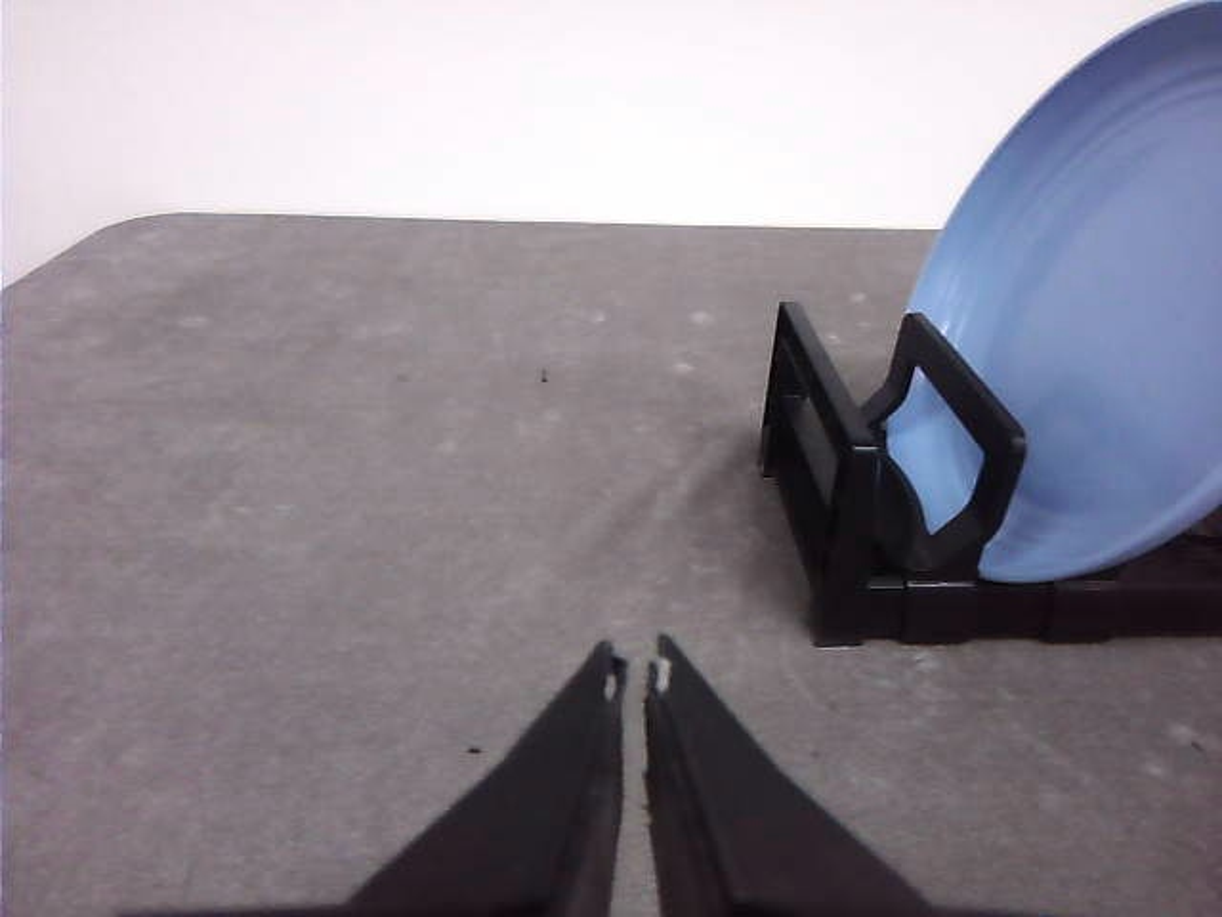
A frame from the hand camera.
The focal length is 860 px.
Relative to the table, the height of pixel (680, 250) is 0 in.
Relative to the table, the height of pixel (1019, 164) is 5 in.
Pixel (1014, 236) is 4 in above the table.
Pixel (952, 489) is 1 in above the table.
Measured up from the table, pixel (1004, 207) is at 4 in.
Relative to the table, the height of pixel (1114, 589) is 1 in.
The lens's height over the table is 8 in.
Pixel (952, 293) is 3 in above the table.
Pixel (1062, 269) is 4 in above the table.
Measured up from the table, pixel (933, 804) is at 0 in.
